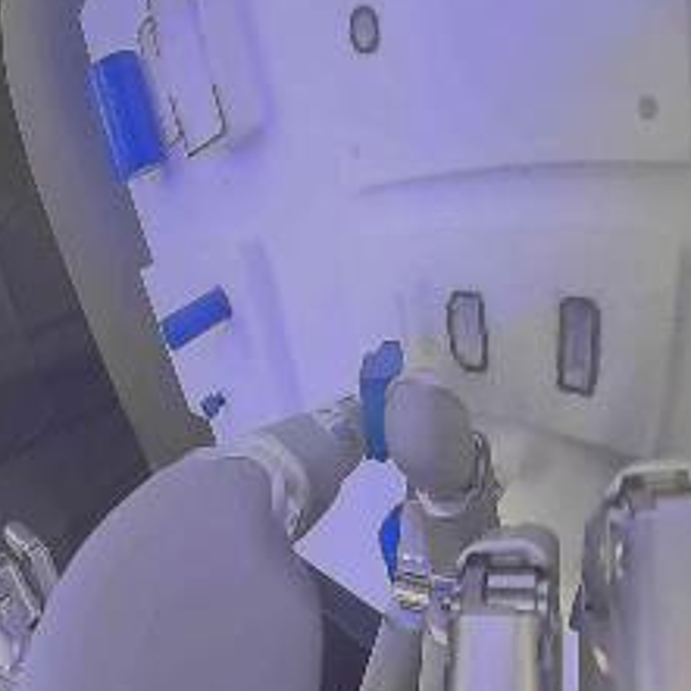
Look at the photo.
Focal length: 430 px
Prompt: How far off is the spot at pixel x=617, y=110 from whoever took this picture? Measure in cm. Round it.
Response: 9 centimetres.

Prompt: The spot at pixel x=104, y=229 and the spot at pixel x=617, y=110: distance? Measure in cm. Round it.
Response: Somewhere around 43 centimetres.

Prompt: Distance to the spot at pixel x=104, y=229 exceeds distance to the spot at pixel x=236, y=189 by how much? Measure in cm. Round it.
Response: Estimated 18 centimetres.

Prompt: Compare the depth of the spot at pixel x=520, y=345 and the spot at pixel x=32, y=214. Which is farther?
Response: The spot at pixel x=32, y=214 sits farther back.

